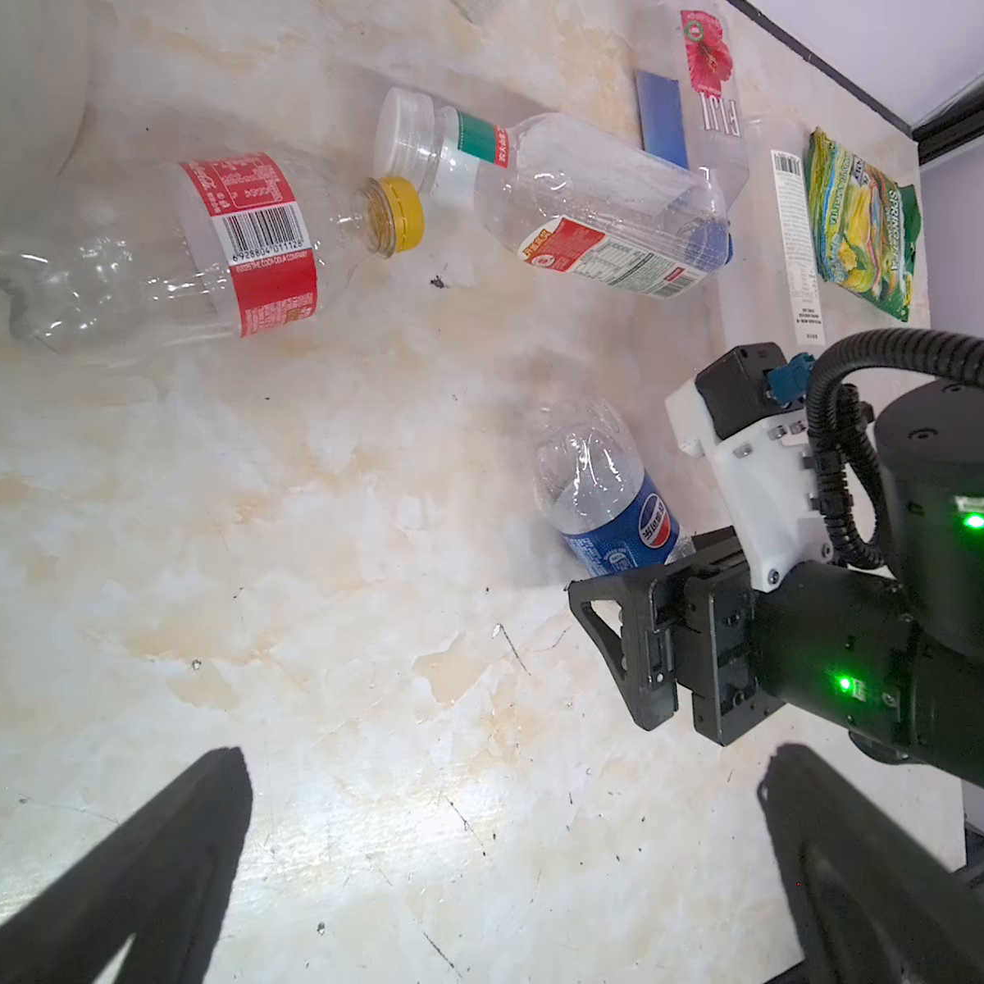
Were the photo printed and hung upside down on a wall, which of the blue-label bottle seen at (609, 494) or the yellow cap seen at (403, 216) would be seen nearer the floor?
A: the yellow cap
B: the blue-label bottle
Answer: A
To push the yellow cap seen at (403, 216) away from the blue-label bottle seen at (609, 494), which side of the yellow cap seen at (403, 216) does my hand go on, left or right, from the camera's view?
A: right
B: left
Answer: A
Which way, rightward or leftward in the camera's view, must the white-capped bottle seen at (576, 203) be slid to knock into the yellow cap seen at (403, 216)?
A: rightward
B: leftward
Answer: B
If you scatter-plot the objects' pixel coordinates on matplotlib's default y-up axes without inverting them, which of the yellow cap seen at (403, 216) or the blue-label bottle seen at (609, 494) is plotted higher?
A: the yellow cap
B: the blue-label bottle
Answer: B
